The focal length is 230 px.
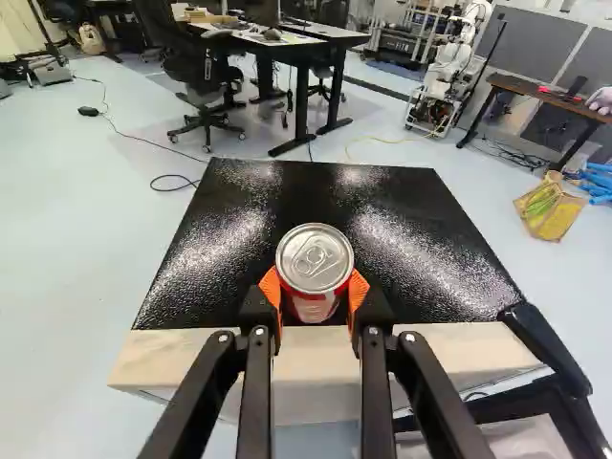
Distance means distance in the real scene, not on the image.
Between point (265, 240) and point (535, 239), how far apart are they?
2.094 metres

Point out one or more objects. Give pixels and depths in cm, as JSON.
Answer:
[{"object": "red drink can", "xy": [315, 261], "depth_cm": 17.5}]

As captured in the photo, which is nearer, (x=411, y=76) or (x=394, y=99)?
(x=394, y=99)

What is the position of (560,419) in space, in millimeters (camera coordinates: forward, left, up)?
(224, -256, -188)

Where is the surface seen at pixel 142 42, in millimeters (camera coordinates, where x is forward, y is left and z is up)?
(3908, 3035, 3466)

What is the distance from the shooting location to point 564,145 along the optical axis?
7.533 feet

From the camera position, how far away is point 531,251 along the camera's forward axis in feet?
5.008

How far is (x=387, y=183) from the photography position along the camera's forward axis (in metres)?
0.447

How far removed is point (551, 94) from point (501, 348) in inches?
114.05

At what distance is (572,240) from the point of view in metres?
1.651

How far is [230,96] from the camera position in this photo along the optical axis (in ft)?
8.116

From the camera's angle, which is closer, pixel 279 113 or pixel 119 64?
pixel 279 113

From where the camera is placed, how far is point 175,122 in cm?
224.5

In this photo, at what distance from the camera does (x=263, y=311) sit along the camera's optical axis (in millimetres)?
138

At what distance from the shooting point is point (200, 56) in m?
1.467

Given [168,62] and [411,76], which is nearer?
[168,62]

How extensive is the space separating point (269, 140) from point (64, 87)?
2780 millimetres
